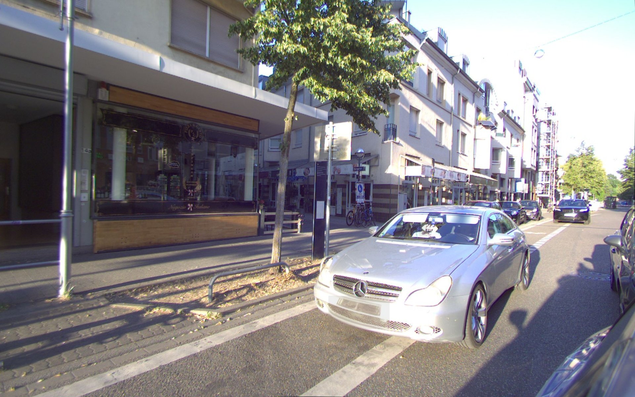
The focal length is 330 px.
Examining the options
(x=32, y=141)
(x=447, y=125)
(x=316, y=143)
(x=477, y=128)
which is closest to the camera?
(x=316, y=143)

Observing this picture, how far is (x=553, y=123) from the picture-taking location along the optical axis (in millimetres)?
57898

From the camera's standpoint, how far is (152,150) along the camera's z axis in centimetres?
1741

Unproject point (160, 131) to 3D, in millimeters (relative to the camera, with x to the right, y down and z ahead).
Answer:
(-3795, -1504, 8175)

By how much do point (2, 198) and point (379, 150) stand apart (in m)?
15.7

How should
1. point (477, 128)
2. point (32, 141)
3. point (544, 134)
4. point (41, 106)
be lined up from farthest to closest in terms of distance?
point (544, 134), point (477, 128), point (32, 141), point (41, 106)

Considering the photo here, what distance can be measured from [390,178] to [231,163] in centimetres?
936

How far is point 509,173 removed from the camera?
38148mm

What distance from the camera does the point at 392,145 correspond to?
1730cm

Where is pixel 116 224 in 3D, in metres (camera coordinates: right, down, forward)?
(-4.47, 0.66, 7.48)

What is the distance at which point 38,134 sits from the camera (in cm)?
943

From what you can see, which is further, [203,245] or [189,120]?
[189,120]

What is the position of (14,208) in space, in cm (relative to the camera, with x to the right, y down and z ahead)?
(-945, 43, 1040)

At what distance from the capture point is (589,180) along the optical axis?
169 ft

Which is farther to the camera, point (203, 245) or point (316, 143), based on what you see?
point (203, 245)

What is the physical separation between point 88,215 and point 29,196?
5.63 m

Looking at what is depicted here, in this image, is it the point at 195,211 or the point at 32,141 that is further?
the point at 32,141

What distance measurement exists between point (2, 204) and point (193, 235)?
6854 millimetres

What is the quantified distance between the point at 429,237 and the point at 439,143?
715 inches

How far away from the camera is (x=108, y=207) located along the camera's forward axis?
7.40 meters

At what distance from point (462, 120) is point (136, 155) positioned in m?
22.5

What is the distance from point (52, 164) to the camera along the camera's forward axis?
28.4 ft

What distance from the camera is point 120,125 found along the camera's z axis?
24.6 ft
